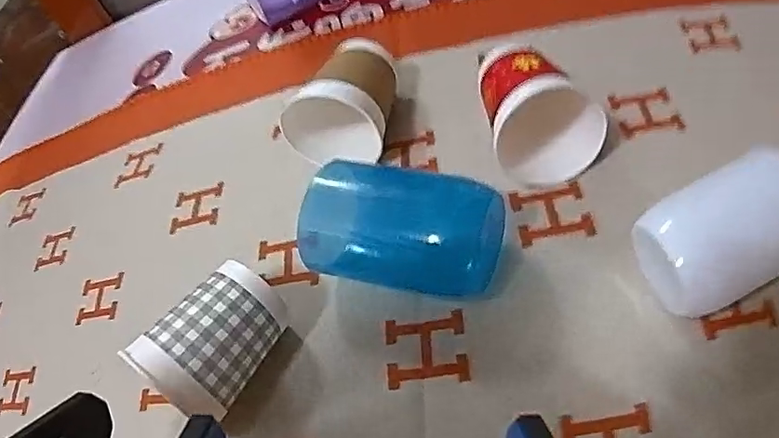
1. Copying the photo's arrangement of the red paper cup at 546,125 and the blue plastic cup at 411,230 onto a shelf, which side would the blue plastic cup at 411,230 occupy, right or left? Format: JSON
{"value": "left"}
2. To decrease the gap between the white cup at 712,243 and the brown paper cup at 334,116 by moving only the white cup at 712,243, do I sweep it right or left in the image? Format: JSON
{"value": "left"}
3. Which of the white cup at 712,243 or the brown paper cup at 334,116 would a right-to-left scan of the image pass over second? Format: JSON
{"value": "the brown paper cup"}
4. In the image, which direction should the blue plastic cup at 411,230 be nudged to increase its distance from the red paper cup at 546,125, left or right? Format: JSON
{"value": "left"}
